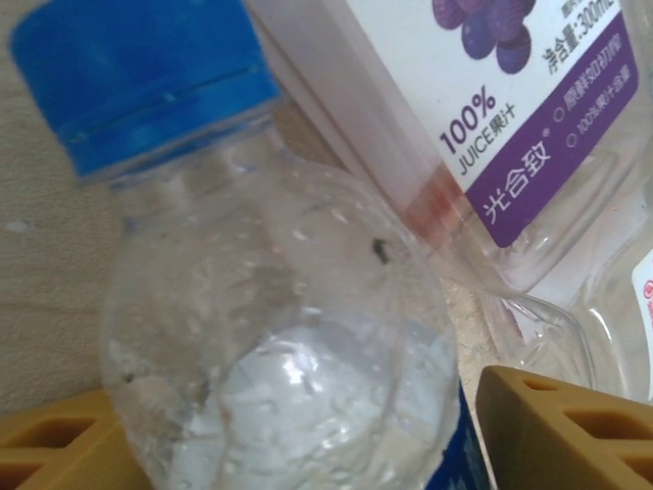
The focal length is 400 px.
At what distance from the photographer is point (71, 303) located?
8.0cm

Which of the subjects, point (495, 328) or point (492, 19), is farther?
point (495, 328)

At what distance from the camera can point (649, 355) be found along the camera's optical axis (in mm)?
112

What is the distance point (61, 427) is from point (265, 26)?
0.091 metres

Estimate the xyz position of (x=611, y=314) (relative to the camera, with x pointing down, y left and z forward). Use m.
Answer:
(0.020, -0.080, 0.108)

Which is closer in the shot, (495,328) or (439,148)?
(439,148)

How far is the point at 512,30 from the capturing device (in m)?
0.068

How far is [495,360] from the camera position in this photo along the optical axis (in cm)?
15.5

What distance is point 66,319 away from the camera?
8.0cm

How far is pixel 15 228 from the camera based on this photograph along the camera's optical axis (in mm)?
73

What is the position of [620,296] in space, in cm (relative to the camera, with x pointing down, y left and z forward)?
(1.5, -8.1, 10.6)

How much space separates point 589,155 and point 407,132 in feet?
0.165

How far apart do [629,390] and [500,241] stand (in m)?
0.080

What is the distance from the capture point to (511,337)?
0.157 metres

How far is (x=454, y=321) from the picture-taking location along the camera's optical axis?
13.7 centimetres

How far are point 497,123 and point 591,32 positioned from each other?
2.9cm

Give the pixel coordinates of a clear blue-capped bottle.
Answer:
(275, 337)
